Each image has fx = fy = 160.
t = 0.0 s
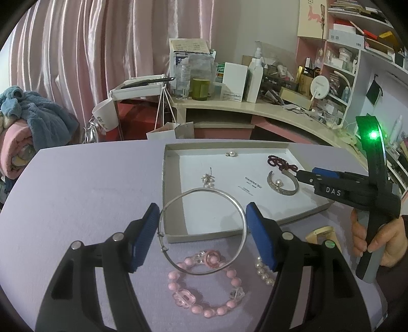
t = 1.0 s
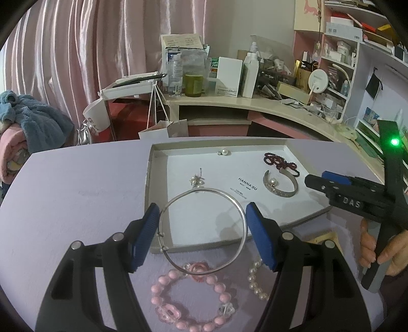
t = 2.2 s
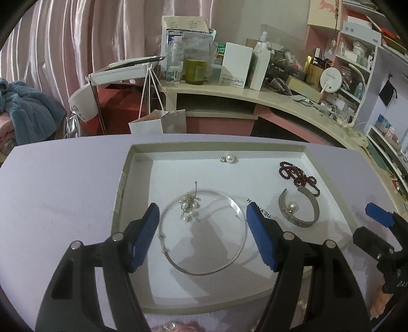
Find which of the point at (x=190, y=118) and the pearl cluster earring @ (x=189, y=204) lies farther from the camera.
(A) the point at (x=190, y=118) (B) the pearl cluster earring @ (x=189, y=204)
A
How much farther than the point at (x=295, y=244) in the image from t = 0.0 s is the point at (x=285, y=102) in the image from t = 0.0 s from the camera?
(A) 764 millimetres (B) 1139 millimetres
A
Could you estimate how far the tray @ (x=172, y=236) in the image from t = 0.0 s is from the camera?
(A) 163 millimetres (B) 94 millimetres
A
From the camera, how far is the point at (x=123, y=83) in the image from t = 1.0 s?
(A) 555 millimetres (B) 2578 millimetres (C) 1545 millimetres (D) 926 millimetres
A
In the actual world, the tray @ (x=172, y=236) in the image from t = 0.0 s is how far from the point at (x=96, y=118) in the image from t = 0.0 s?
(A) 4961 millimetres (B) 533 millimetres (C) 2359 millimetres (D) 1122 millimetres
B
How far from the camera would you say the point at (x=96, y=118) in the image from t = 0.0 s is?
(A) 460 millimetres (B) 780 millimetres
A
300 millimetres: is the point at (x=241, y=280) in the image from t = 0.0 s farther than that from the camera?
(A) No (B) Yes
A
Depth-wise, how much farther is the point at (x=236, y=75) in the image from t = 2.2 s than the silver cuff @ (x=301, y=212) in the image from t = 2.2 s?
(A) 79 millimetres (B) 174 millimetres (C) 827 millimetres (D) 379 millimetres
D
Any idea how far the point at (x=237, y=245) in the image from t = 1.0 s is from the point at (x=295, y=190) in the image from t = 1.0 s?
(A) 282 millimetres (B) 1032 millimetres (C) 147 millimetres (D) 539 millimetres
C
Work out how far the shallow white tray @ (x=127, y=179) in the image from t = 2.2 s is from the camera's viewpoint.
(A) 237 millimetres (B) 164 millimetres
B
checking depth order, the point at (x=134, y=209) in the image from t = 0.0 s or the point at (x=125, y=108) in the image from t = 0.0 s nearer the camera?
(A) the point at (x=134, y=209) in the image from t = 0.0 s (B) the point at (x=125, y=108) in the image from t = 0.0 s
A
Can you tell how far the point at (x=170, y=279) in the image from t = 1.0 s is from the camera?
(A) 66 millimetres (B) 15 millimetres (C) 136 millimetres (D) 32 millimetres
C
